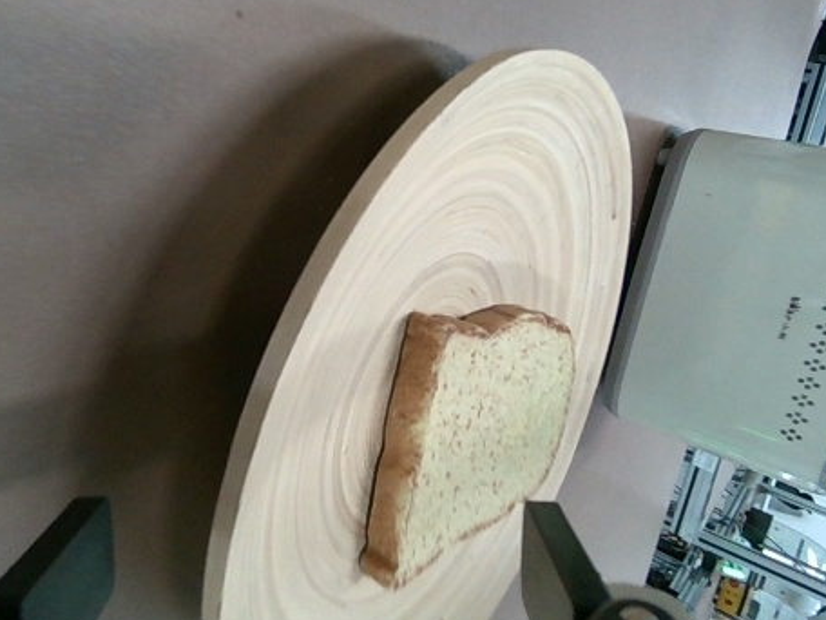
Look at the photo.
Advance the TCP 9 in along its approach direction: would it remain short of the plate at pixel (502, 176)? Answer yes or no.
no
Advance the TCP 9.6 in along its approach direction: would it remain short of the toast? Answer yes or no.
no
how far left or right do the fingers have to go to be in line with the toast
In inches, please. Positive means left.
-2.5
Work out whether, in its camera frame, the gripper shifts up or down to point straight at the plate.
up
